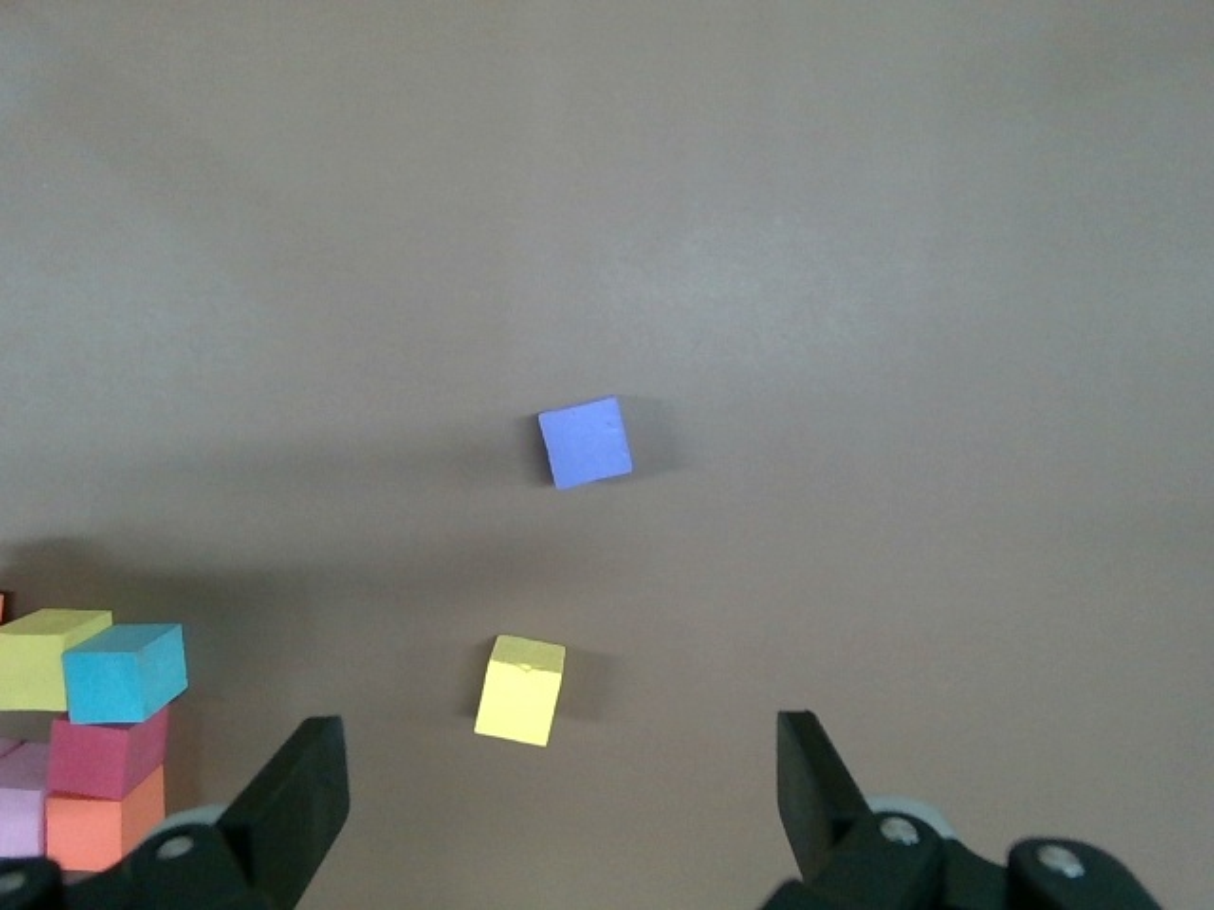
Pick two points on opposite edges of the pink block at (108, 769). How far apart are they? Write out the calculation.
Actual size ~ 6.1 cm
Edge pixels: (108, 725), (108, 799)
Apparent size = 799 - 725 = 74 px
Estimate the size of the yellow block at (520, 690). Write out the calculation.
Actual size ~ 7.7 cm
Edge pixels: (510, 738), (531, 642)
Apparent size = sqrt((531 - 510)**2 + (738 - 642)**2) = 98 px
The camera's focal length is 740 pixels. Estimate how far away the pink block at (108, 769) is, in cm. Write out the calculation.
Distance from the camera = focal length * actual size / apparent size = 740 * 6.1 / 74 = 61.0 cm
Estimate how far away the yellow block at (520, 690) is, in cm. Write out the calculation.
Distance from the camera = focal length * actual size / apparent size = 740 * 7.7 / 98 = 58.1 cm
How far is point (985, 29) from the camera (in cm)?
56.9
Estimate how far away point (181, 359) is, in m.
0.602
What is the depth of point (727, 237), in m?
0.589
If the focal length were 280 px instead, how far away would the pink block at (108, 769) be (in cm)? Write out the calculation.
Distance from the camera = focal length * actual size / apparent size = 280 * 6.1 / 74 = 23.1 cm
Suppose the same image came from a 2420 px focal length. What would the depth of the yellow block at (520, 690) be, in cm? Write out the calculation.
Distance from the camera = focal length * actual size / apparent size = 2420 * 7.7 / 98 = 190.1 cm
